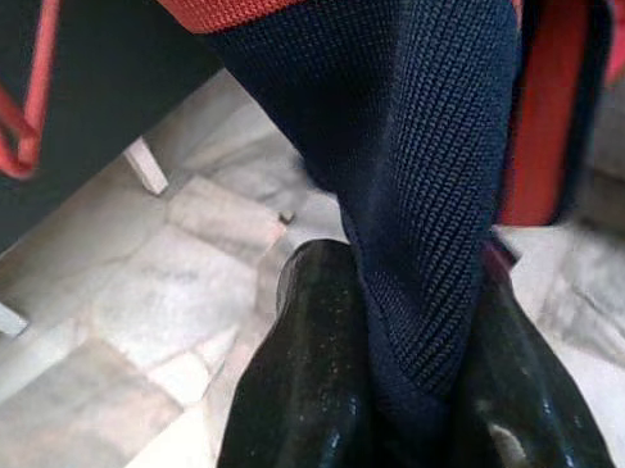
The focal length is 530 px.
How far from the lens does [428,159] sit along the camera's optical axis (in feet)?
0.196

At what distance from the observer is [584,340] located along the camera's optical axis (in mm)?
747

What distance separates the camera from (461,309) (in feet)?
0.193

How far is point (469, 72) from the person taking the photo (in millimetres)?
59

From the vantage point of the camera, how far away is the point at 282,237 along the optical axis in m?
0.952

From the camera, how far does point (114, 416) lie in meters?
0.830

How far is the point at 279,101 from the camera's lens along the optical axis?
8.3 centimetres

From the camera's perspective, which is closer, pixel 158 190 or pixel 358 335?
pixel 358 335

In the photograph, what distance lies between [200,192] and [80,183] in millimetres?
273

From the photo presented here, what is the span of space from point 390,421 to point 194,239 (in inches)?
37.89

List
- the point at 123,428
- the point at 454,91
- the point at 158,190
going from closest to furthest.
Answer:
the point at 454,91 → the point at 123,428 → the point at 158,190

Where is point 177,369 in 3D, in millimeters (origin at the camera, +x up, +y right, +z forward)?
(-218, -214, 850)

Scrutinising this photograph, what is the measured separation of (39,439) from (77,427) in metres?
0.062

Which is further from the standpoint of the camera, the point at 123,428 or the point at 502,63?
the point at 123,428

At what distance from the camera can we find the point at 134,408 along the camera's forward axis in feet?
2.720

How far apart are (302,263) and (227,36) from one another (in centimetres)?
3.5

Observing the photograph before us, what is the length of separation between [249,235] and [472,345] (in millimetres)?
922

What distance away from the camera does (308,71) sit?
7.8 cm

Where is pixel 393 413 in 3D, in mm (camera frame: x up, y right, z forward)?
(-21, 10, 60)

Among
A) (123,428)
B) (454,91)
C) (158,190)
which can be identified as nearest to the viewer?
(454,91)

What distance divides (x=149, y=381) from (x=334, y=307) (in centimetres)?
85.6

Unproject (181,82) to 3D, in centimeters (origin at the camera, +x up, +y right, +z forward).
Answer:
(25.1, -21.6, 87.8)

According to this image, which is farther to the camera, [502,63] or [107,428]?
[107,428]
